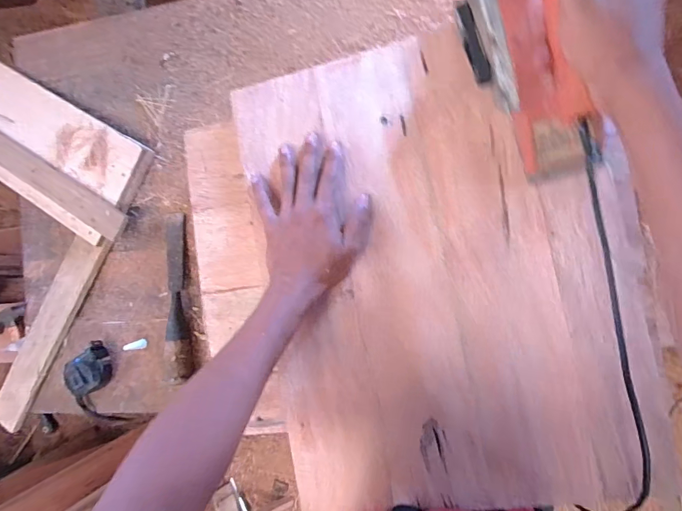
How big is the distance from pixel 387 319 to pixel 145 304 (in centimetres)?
41.2

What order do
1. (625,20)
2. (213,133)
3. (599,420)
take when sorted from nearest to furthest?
(625,20)
(599,420)
(213,133)

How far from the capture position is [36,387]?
2.398 feet

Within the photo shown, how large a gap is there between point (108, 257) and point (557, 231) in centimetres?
65.0

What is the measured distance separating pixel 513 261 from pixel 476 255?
0.127 ft

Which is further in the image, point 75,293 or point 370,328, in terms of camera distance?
point 75,293

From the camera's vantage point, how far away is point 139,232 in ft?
2.196

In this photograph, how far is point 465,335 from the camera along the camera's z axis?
16.74 inches

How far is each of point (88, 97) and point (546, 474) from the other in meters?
0.854

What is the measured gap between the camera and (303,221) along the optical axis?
0.445 m

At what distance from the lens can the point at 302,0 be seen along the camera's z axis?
23.80 inches

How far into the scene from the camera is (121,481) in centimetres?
32.0

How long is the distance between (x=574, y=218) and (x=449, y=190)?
13.1 cm

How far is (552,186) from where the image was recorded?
0.402 m

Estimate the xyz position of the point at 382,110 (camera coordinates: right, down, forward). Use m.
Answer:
(0.050, -0.164, 0.460)

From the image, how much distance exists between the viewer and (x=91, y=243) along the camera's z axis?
67.0 centimetres

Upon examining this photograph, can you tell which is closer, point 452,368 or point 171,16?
point 452,368

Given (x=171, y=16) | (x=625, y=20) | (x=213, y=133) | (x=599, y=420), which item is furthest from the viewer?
(x=171, y=16)

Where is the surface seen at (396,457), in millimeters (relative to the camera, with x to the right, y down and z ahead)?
(63, 222, 445)

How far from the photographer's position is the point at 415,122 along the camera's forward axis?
0.449 meters

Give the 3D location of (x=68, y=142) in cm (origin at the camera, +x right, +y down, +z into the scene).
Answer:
(-42.3, -17.8, 69.1)

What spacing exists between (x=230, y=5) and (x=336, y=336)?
0.531 meters

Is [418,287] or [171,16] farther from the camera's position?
[171,16]
